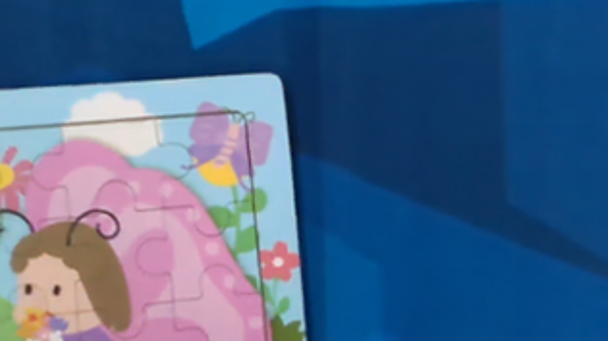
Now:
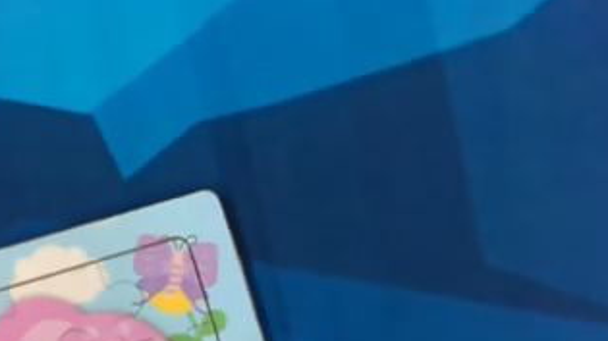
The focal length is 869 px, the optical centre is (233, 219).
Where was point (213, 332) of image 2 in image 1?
[251, 210]
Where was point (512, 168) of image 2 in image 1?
[544, 117]
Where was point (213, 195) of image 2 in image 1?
[277, 79]
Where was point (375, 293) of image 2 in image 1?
[406, 208]
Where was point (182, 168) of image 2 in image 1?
[252, 49]
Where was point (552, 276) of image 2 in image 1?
[565, 224]
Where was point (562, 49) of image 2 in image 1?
[601, 21]
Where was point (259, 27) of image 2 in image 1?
out of view
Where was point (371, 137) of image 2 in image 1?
[427, 61]
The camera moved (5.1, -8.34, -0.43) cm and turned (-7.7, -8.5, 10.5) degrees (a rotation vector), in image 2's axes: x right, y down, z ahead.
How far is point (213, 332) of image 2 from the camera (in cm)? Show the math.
Same point in image 1: (251, 210)
Lens distortion: small
Without the rotation = (251, 210) rotated by (7.7, 8.5, -10.5) degrees = (369, 77)
Shift in y = 77 - 332 = -255 px
Pixels from centre = 77 - 219 = -142 px
Depth = (focal length * move down - pixels from centre * move ahead) / shift = (869 * (-8.34) - (-142) * (-0.43)) / (-255) = (-7247.46 - 61.06) / (-255) = -7308.52 / (-255) = 28.7 cm
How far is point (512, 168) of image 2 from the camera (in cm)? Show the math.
Same point in image 1: (544, 117)
Lens distortion: small
Without the rotation = (544, 117) rotated by (7.7, 8.5, -10.5) degrees = (673, -89)
Shift in y = -89 - 168 = -257 px
Pixels from centre = -89 - 219 = -308 px
Depth = (focal length * move down - pixels from centre * move ahead) / shift = (869 * (-8.34) - (-308) * (-0.43)) / (-257) = (-7247.46 - 132.44) / (-257) = -7379.9 / (-257) = 28.7 cm
